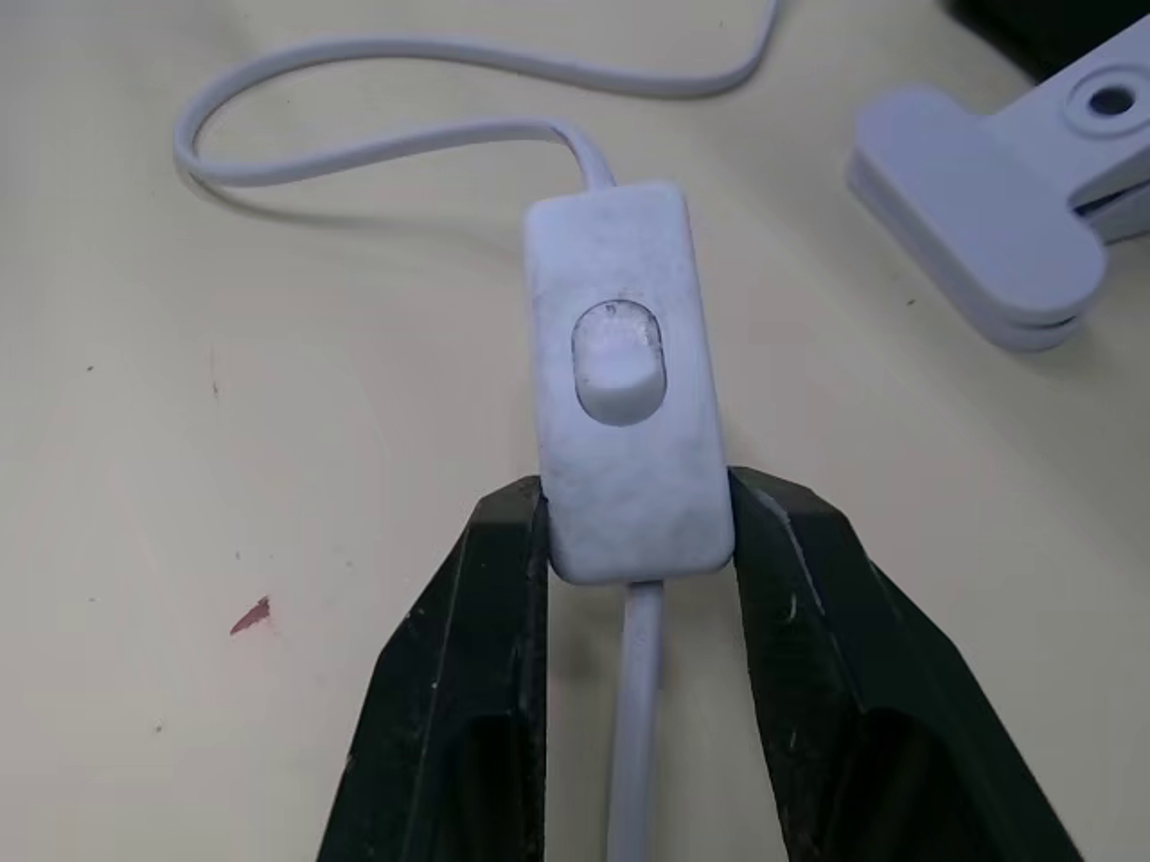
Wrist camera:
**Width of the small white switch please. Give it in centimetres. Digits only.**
1.1

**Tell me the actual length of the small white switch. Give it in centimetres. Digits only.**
1.7

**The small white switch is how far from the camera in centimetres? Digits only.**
8.9

